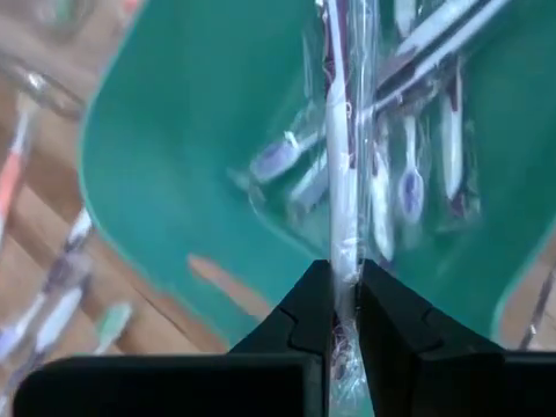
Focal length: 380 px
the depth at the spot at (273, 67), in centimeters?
I'd say 23.0 centimeters.

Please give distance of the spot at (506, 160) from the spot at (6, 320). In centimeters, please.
It's about 40.1 centimeters.

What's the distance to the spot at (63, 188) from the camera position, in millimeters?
Roughly 328 millimeters.

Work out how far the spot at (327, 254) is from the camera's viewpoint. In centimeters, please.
I'd say 23.8 centimeters.

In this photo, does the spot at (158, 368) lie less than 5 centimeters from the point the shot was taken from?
yes

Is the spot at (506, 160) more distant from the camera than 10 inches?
no

